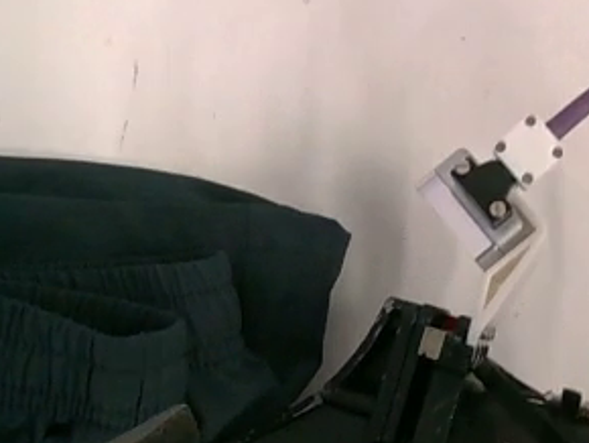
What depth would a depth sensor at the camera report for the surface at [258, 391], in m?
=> 0.327 metres or so.
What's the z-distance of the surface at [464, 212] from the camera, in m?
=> Estimated at 0.278 metres.
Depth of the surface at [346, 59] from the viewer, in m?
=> The depth is 0.387 metres.
